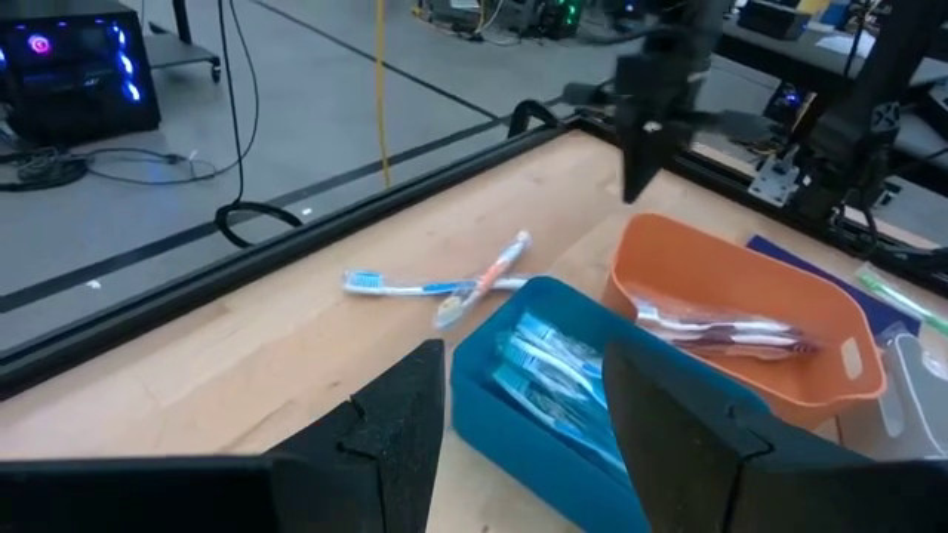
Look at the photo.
Looking at the blue toothbrush at (388, 286), you'd find the gripper off to the right in this shot.
The translation of the orange toothbrush at (492, 277) that puts it where the blue toothbrush at (388, 286) is, in camera coordinates, is 3.6 inches to the left, 0.3 inches down and 0.8 inches back.
